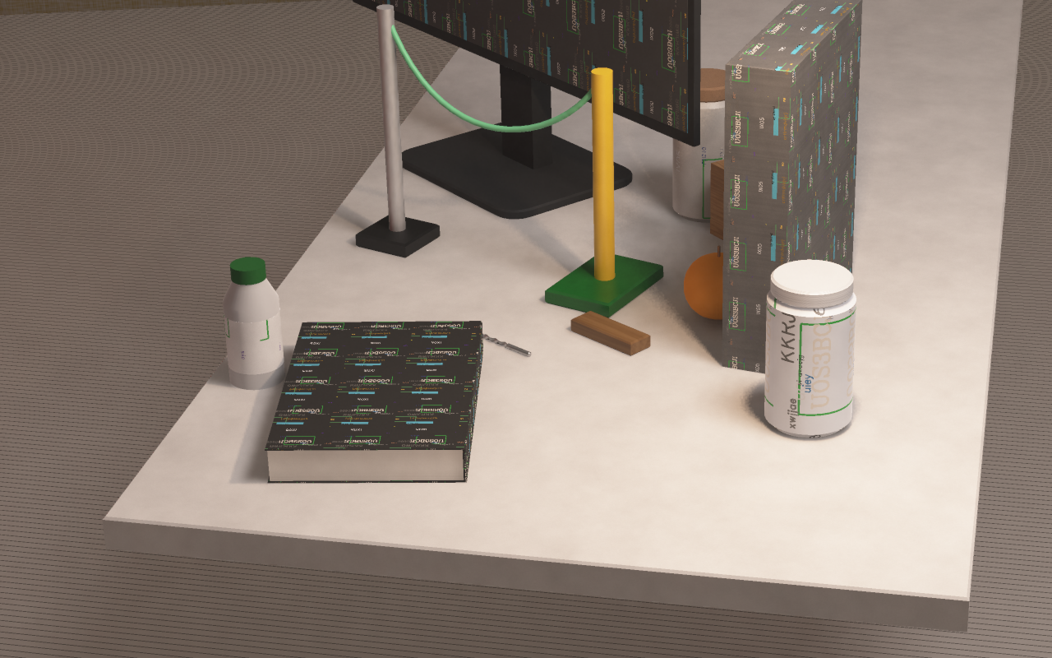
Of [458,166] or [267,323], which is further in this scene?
[458,166]

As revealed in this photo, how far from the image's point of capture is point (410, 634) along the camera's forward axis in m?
2.725

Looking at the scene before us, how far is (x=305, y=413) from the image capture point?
73.54 inches

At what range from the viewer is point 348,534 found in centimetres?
175.3

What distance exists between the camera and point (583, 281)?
2.123 metres

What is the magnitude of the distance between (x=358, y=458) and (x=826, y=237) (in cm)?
48.8

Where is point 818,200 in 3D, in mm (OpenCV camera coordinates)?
(255, -112, 1987)

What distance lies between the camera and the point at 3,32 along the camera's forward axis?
190.54 inches

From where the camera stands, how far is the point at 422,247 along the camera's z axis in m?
2.241

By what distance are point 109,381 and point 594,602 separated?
93.6 cm

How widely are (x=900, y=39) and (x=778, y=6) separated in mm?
196

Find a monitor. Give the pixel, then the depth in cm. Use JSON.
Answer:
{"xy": [564, 62], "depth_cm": 227.5}

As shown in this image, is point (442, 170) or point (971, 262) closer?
point (971, 262)

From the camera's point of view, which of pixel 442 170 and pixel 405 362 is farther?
pixel 442 170

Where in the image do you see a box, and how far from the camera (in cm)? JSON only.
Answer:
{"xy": [787, 160], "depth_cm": 188.3}

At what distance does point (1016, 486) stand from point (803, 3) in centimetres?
118.0

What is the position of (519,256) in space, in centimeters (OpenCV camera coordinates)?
(-0.7, -7.1, 221.7)

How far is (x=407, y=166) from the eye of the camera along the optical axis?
2421mm

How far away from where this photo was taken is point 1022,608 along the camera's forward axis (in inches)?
107.88
